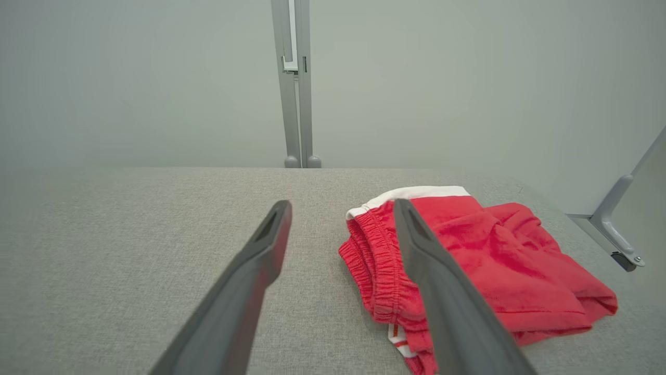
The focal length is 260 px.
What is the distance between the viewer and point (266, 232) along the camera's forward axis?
0.092m

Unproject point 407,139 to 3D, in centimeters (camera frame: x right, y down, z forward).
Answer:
(21.6, -13.3, 72.7)

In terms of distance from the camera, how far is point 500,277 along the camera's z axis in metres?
0.192

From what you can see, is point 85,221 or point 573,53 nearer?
point 85,221

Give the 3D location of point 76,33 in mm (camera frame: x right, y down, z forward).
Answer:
(-592, -355, 557)

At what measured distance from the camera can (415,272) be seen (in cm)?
8.4

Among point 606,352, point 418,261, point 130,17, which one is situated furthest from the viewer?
point 130,17

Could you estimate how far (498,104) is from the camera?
0.670 metres

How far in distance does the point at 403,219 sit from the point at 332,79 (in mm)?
605

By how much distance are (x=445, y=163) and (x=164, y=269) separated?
0.743 meters

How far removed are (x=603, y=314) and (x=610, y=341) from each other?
0.029m

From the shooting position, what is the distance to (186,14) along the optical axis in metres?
0.549

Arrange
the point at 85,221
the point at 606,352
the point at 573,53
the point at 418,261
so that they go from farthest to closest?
the point at 573,53
the point at 85,221
the point at 606,352
the point at 418,261

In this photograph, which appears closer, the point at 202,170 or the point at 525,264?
the point at 525,264

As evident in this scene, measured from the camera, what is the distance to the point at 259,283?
3.02 inches

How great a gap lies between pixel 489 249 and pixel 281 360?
0.208 meters

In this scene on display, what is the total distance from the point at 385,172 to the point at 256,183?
22.5cm

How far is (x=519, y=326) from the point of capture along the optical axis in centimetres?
17.2

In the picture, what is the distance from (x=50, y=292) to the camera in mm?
236

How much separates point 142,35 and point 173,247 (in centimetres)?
56.2

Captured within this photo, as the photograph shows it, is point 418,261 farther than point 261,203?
No

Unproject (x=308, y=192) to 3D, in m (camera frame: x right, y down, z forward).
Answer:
(-0.034, 0.010, 0.385)

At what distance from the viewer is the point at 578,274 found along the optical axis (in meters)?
0.220
